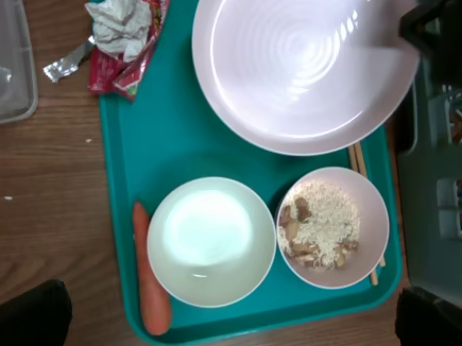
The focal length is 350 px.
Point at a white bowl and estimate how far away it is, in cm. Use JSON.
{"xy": [210, 228], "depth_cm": 35.8}
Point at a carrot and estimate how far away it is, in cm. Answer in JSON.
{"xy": [154, 297], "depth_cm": 32.7}
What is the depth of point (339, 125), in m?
0.327
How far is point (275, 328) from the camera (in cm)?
37.4
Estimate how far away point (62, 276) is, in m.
0.339
